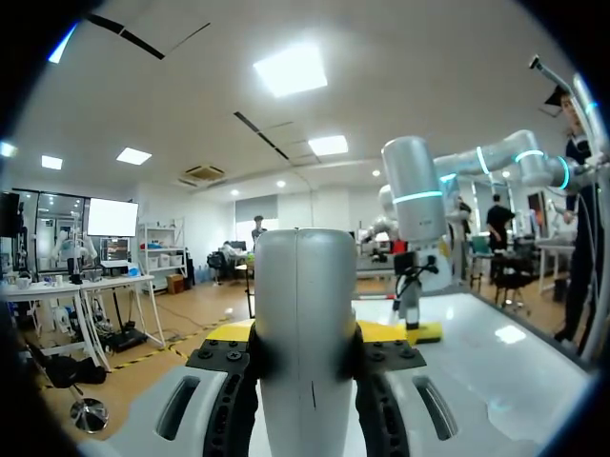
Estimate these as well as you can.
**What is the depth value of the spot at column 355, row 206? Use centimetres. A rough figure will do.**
Approximately 480 cm.

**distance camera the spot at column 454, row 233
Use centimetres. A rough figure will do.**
Roughly 181 cm from the viewpoint.

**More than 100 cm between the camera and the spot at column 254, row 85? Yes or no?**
yes

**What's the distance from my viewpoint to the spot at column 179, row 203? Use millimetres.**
Depth: 4346 mm.

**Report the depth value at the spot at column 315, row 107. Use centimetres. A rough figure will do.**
I'd say 216 cm.

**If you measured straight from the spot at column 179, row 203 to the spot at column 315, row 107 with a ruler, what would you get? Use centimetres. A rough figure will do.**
About 412 cm.

